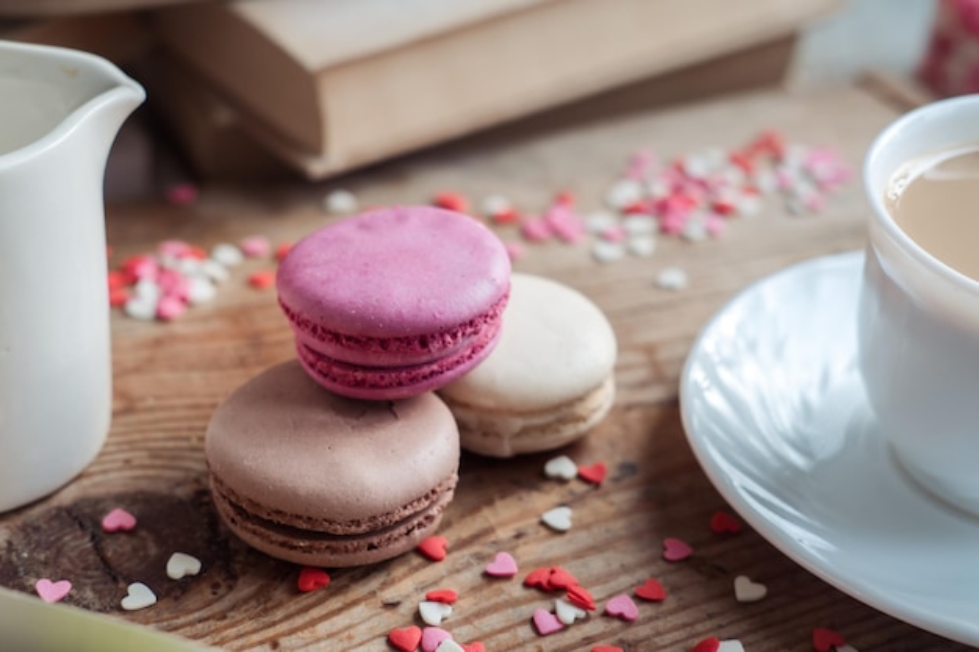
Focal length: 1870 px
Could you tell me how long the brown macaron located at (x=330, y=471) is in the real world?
0.046 m.
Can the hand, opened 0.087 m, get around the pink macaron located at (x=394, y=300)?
Yes.
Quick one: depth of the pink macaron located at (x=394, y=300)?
0.336 m.
